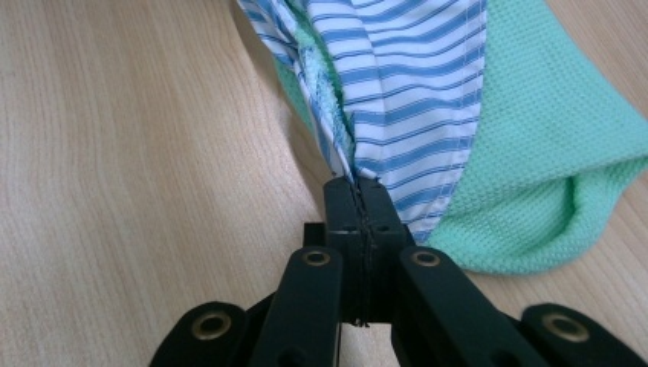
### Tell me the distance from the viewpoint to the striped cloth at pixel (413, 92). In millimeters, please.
103

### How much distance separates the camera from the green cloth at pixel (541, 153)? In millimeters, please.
130

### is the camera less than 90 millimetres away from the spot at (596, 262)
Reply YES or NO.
NO

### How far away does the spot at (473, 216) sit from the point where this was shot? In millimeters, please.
126

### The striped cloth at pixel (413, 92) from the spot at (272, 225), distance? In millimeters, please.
65

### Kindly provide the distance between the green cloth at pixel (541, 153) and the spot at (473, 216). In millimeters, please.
38

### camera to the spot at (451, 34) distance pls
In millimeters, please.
122

